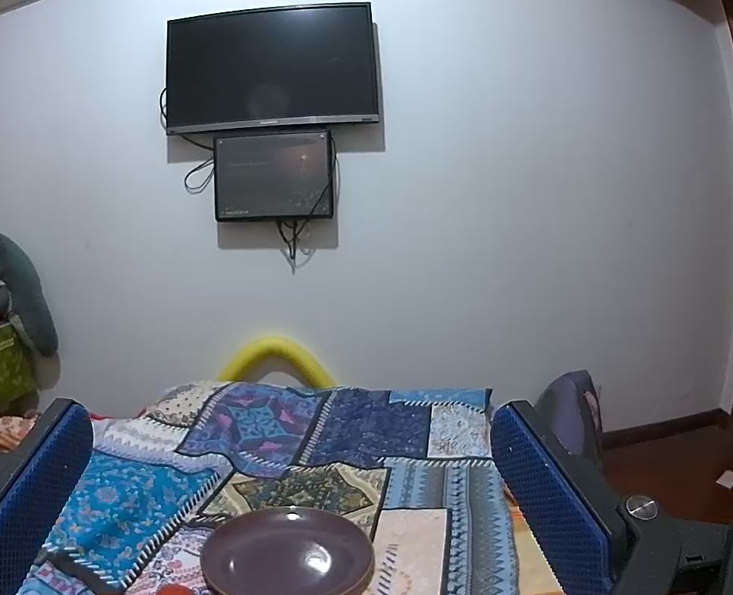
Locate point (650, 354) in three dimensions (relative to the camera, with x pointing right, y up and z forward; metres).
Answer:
(1.215, -0.248, 1.742)

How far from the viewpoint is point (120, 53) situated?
1443 millimetres

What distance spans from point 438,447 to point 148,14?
174.5cm

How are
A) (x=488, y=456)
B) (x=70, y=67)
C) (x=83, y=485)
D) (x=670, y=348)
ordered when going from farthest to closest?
(x=670, y=348)
(x=70, y=67)
(x=488, y=456)
(x=83, y=485)

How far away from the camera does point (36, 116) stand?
1.455m

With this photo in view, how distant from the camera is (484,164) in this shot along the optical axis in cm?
158.1

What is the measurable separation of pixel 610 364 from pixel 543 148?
888mm

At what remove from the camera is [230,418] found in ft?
2.603

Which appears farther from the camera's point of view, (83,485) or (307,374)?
(307,374)

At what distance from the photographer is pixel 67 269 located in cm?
155.9

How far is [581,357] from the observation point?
1720mm

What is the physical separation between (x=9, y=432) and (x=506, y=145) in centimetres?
180.4

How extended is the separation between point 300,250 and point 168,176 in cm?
54.5

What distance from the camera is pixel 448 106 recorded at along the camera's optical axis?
1543 millimetres

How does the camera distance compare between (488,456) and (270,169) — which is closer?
(488,456)

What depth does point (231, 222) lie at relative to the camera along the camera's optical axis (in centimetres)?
151.3

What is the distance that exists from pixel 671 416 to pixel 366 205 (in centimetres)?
167.9

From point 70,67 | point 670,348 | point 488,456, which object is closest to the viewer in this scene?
point 488,456

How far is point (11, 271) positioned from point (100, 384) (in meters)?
0.569

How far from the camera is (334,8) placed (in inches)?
55.26

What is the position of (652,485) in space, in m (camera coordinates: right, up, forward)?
(1.139, -0.726, 1.493)

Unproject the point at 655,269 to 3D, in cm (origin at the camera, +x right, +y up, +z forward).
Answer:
(119.8, 9.5, 168.3)

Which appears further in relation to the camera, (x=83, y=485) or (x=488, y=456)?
(x=488, y=456)
